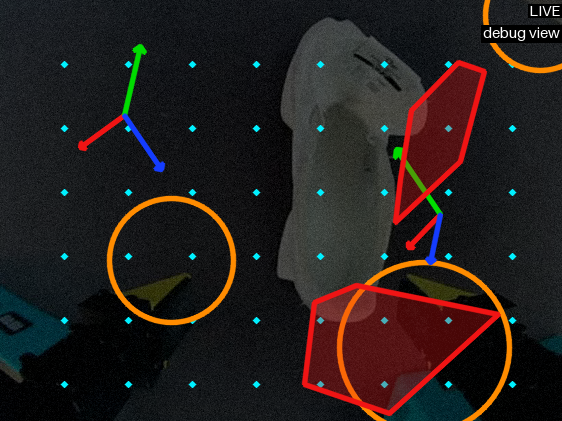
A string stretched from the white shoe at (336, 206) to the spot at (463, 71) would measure 26.7 centimeters.
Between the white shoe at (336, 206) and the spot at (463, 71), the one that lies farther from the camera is the spot at (463, 71).
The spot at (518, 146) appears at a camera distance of 30.4 centimeters.
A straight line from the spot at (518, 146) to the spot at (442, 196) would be 16.4 centimeters long.
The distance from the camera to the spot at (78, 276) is 30.6 centimeters.
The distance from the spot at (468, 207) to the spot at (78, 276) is 50.2 centimeters.
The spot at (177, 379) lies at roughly 31.4 centimeters from the camera.
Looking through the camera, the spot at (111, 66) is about 29.2 centimeters away.
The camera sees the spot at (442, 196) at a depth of 30.5 centimeters.
